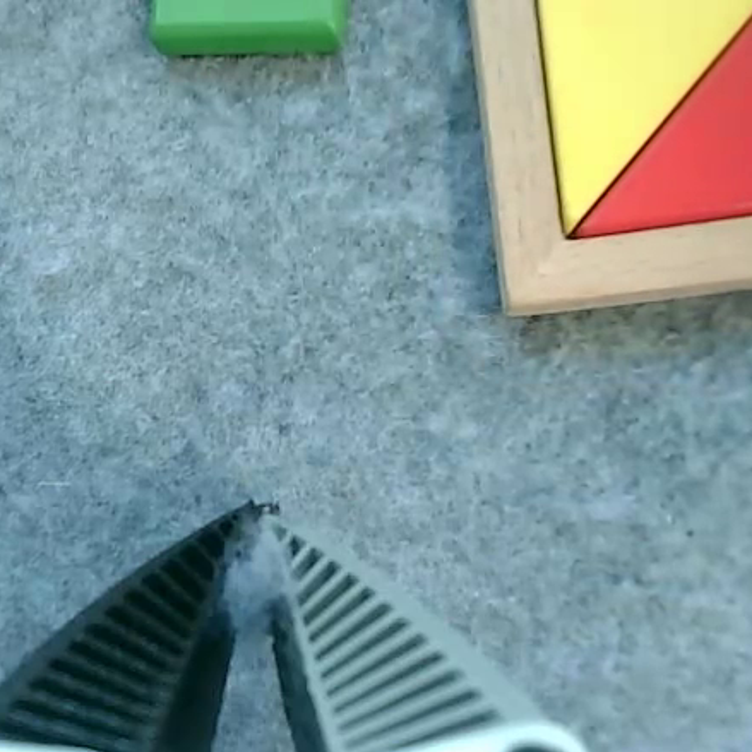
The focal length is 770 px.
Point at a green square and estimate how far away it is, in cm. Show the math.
Location: (245, 26)
Opposite edges: (149, 28), (345, 28)
Apparent size = 345 - 149 = 196 px
Real size ≈ 3.6 cm
Depth = focal length · real size / apparent size = 770 · 3.6 / 196 = 14.1 cm
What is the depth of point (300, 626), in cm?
9.7
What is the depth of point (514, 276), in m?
0.125
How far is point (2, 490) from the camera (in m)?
0.148
